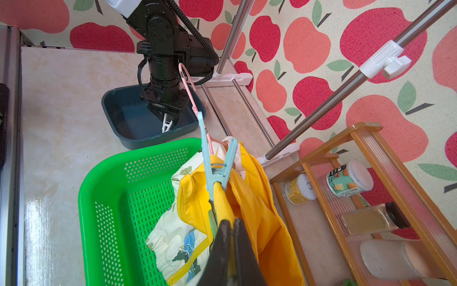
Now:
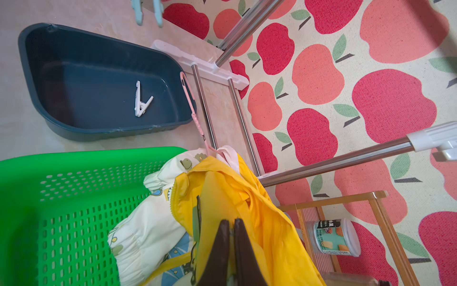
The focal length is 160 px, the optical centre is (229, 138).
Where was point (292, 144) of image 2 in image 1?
[302, 114]
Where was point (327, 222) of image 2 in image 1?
[337, 168]
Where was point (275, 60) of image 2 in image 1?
[267, 47]
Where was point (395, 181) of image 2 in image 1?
[406, 113]
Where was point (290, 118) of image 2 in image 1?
[294, 92]
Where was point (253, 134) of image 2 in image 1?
[268, 118]
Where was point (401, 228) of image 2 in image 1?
[427, 158]
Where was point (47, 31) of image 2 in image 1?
[111, 94]
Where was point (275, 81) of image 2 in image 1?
[273, 65]
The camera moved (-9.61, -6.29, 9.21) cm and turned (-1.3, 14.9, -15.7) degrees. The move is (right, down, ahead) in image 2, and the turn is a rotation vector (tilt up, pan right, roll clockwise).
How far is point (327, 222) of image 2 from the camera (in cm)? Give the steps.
In image 1: (337, 168)
Lens distortion: small, but non-square pixels can throw off triangulation
Estimated depth ≈ 37.3 cm
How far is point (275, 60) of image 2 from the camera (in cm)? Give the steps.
In image 1: (267, 47)
Lens distortion: small, but non-square pixels can throw off triangulation
Estimated depth ≈ 60.6 cm
